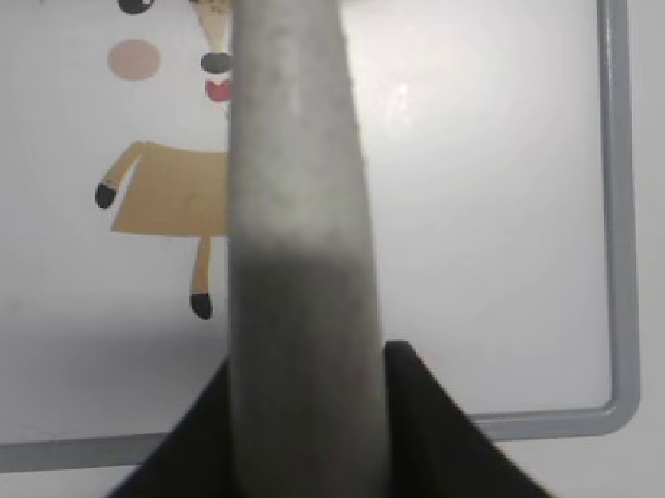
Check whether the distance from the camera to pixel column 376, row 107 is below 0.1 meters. No.
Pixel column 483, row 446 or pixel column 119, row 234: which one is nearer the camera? Pixel column 483, row 446.
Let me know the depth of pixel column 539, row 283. Roughly 0.200 meters.
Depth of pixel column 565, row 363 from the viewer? Roughly 0.201 meters.
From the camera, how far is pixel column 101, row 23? Roughly 0.194 meters.
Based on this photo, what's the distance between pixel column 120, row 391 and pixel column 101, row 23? Roughly 0.102 meters.
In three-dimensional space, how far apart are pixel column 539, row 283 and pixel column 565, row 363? Roughly 0.024 meters.
